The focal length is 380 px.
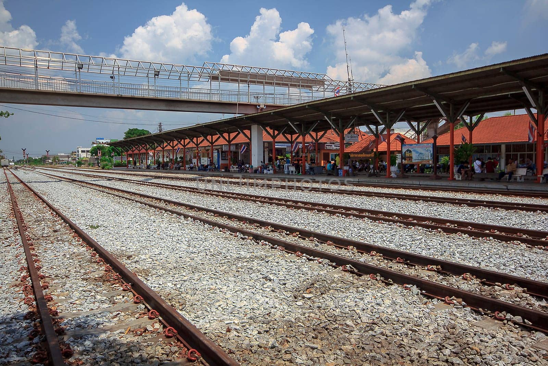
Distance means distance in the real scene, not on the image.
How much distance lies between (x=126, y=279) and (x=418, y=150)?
893 inches

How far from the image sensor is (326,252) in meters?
6.46

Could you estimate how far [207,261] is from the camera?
640 cm

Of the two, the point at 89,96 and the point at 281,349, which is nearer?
the point at 281,349

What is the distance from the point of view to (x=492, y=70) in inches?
620

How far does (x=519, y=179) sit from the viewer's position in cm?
1975

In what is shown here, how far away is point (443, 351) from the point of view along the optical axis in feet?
11.0

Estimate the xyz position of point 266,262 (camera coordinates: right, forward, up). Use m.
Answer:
(-0.13, 6.26, -1.29)

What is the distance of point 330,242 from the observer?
7328 mm

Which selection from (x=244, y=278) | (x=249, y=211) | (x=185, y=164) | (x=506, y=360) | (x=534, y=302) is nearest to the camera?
(x=506, y=360)

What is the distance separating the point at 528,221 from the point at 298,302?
24.5 feet

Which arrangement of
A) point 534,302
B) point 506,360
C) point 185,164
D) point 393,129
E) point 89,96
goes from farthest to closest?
point 185,164, point 393,129, point 89,96, point 534,302, point 506,360

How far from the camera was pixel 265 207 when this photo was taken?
42.5 feet

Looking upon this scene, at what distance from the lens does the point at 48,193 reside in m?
20.9

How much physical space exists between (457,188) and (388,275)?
15.1 m

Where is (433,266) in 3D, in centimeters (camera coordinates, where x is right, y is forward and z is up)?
(234, 562, -122)

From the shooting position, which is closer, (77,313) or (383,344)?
(383,344)

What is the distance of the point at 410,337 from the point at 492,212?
27.8 ft

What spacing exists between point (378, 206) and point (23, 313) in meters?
10.2

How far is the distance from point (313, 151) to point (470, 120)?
27912mm

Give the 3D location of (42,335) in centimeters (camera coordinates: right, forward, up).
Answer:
(-227, 379, -150)

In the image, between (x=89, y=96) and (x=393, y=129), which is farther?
(x=393, y=129)

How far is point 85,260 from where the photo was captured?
6.72 meters
